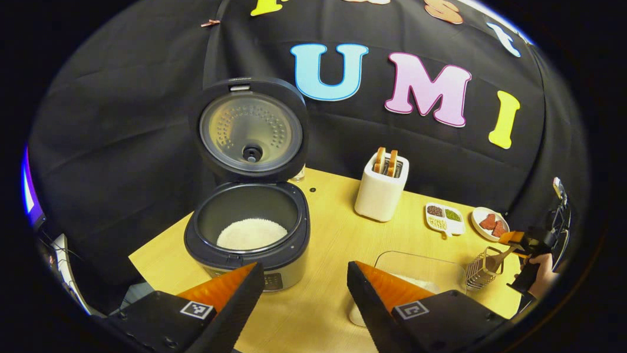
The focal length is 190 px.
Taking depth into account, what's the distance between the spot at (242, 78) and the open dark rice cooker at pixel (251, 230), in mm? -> ~361 millimeters
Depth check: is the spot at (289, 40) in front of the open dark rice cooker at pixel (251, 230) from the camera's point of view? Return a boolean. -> False
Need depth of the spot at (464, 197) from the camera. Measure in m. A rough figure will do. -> ~0.66 meters
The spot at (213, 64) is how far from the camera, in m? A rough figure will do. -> ~0.72 meters
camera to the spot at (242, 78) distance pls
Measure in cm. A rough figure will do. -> ~25 centimeters
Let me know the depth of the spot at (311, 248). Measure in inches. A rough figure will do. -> ~17 inches
